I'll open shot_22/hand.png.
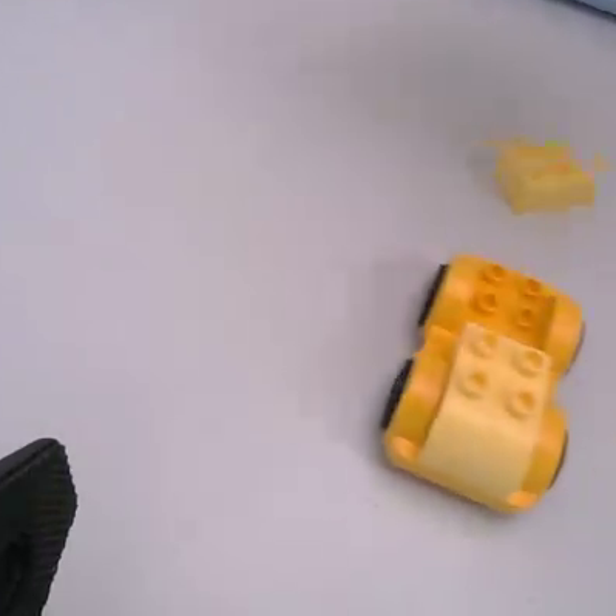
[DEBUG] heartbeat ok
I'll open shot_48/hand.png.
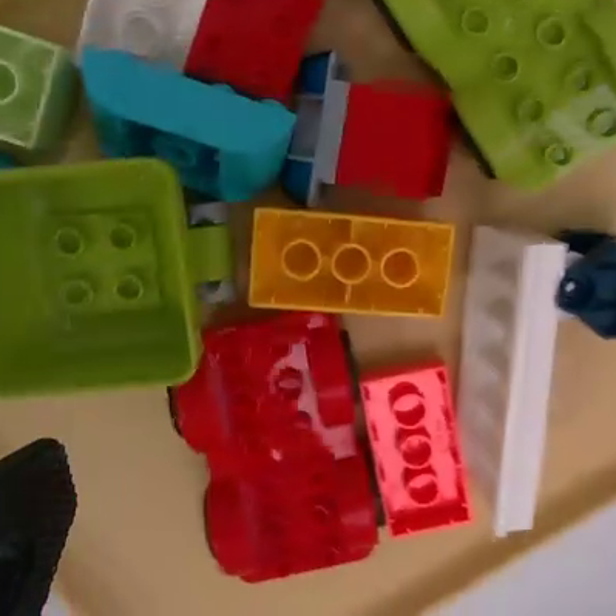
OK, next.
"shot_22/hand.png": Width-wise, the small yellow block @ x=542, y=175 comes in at 5.0 cm.
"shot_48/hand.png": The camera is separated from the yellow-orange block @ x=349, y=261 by 19.3 cm.
